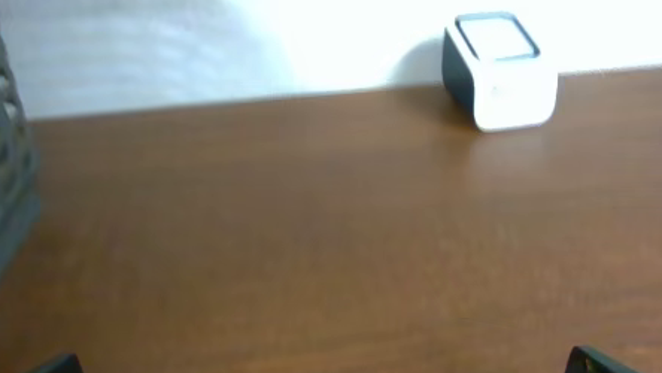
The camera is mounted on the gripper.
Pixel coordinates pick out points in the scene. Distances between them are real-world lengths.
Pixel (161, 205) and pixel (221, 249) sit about 9.1 cm from each other.
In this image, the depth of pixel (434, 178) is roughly 43.3 cm.
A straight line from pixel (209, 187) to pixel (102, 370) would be 19.7 cm long.
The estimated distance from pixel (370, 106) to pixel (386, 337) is 34.0 cm.
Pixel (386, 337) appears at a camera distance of 28.7 cm.
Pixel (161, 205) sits 42.0 cm from the camera.
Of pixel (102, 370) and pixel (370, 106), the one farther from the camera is pixel (370, 106).
